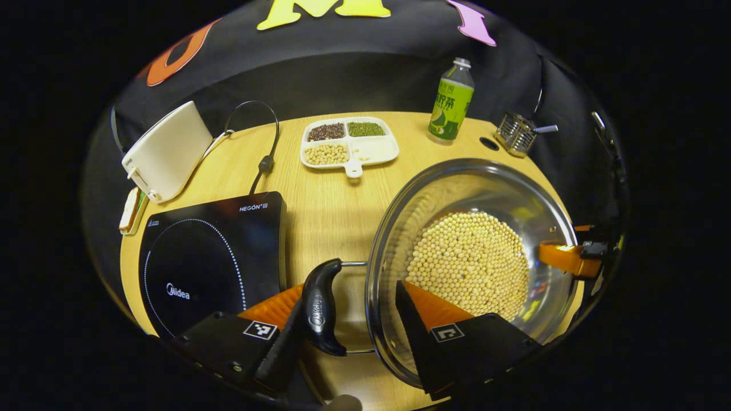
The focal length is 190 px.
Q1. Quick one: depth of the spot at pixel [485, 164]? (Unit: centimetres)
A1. 16.0

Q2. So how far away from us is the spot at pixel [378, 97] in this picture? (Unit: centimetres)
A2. 41.6

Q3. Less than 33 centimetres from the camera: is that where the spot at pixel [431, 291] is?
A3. yes

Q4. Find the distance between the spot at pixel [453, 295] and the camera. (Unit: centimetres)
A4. 14.6

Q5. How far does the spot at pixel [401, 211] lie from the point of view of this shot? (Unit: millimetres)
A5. 136

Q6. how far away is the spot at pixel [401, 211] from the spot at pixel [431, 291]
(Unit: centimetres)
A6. 9.6

